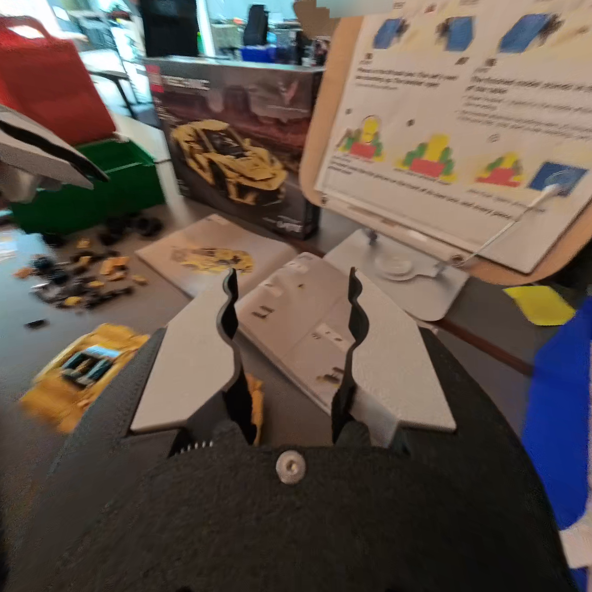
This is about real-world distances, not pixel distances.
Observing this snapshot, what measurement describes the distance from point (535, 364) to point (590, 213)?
0.676 feet

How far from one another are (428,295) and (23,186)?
520mm

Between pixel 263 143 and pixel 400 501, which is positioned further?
pixel 263 143

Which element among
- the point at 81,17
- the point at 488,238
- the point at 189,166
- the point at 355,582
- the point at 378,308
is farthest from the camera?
the point at 81,17

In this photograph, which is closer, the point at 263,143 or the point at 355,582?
the point at 355,582

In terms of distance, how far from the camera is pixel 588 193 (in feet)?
0.699

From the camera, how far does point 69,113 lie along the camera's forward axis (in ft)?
2.756

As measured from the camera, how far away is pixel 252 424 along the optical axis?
0.866ft

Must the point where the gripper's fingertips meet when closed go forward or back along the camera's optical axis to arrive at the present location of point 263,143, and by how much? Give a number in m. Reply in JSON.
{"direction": "forward", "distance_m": 0.280}

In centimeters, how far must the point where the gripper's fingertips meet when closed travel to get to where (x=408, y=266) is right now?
36.3

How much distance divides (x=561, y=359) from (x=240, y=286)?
0.414 meters

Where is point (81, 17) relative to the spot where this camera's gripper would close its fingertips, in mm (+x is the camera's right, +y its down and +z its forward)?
(-2696, -3486, 2966)

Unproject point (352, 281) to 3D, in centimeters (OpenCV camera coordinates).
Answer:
(2.8, -0.7, 12.5)

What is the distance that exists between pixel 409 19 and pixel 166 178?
26.74 inches

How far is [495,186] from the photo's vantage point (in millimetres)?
250

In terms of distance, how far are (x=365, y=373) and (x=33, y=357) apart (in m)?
0.483

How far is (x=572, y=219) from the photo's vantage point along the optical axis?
0.222 m

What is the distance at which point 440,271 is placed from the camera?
0.433m

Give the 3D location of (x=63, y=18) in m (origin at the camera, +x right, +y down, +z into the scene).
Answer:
(-3.210, -3.822, 3.427)

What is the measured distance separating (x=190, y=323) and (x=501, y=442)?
96mm

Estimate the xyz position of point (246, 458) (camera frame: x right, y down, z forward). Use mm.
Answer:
(-10, 33, 51)

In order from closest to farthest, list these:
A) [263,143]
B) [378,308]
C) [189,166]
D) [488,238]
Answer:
[378,308] → [488,238] → [263,143] → [189,166]

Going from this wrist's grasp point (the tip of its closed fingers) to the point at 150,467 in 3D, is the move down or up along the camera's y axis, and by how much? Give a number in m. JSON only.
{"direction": "down", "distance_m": 0.052}

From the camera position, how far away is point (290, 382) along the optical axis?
1.057 feet

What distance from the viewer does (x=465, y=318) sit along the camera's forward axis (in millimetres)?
387

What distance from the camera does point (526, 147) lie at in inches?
9.04

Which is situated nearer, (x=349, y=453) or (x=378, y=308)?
(x=349, y=453)
